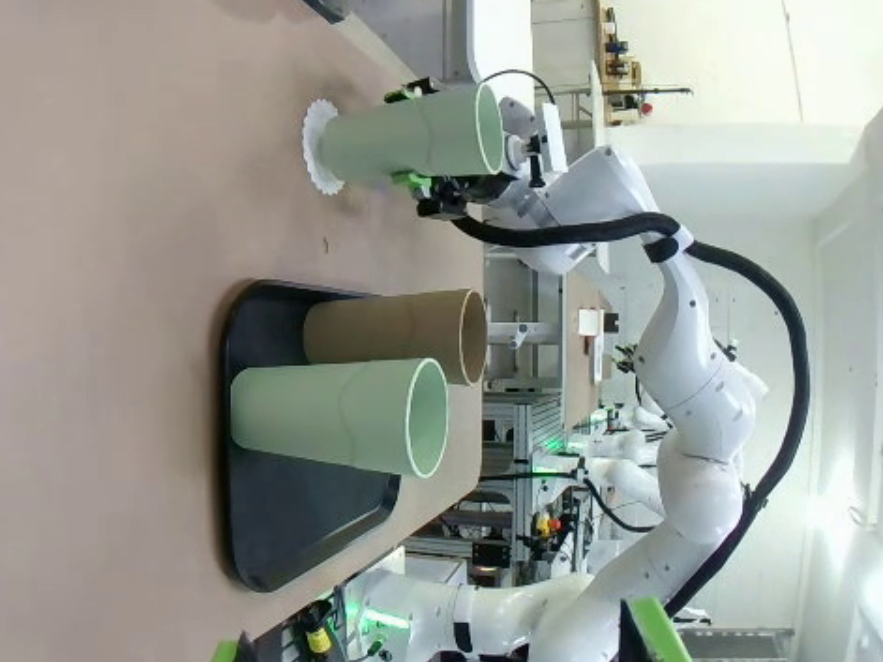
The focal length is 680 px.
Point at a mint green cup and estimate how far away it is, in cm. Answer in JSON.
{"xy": [375, 417], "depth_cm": 43.5}
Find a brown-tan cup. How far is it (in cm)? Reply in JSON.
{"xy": [417, 325], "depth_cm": 56.5}
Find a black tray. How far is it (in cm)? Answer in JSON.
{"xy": [293, 511], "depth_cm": 60.6}
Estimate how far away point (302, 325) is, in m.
0.606
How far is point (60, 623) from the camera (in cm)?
34.6
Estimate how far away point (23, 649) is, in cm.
31.5
